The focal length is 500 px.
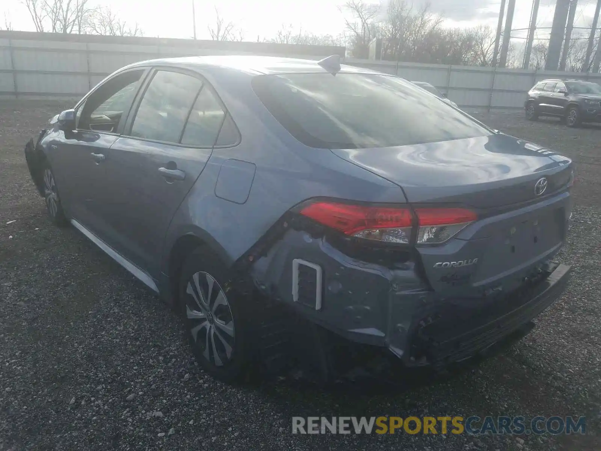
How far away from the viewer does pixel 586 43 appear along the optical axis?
3738 centimetres

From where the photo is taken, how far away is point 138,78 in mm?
3521

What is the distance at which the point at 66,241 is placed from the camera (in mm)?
4789

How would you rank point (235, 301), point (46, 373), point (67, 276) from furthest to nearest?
point (67, 276) > point (46, 373) > point (235, 301)

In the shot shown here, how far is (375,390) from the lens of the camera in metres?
2.06

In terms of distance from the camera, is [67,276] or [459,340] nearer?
[459,340]

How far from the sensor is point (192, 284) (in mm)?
2701

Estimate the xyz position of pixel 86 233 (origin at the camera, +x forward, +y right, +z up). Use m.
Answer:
(4.15, -1.79, -0.06)

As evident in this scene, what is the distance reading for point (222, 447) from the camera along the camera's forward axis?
7.50 ft

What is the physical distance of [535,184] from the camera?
2.22 m

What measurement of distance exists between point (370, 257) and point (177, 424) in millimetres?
1324

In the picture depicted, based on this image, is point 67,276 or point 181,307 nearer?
point 181,307

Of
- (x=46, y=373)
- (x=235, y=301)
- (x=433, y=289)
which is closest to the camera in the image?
(x=433, y=289)

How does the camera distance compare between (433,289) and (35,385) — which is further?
(35,385)

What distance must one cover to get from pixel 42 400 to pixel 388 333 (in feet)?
6.11

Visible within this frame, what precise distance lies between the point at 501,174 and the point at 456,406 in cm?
124

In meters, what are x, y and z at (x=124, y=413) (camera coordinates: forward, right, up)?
(2.49, -0.88, -0.94)

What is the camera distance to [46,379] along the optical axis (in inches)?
108

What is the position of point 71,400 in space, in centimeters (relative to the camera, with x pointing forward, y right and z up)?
(257, -119, -91)

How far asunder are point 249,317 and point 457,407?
120 cm

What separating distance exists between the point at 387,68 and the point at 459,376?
76.0ft

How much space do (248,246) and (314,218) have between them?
15.8 inches

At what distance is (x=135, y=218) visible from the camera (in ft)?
10.5
